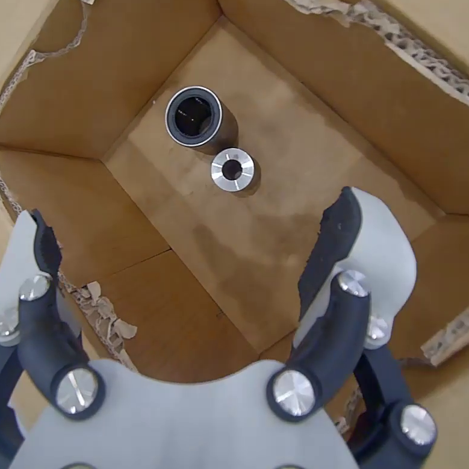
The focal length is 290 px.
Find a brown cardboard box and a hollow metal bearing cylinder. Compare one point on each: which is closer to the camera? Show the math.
Brown cardboard box: pixel (54, 18), depth ~ 19.4 cm
Hollow metal bearing cylinder: pixel (198, 122), depth ~ 28.1 cm
Compare the depths: 19.4 < 28.1
Closer: brown cardboard box
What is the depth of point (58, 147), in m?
0.288
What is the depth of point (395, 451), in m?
0.055
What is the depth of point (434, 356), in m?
0.120
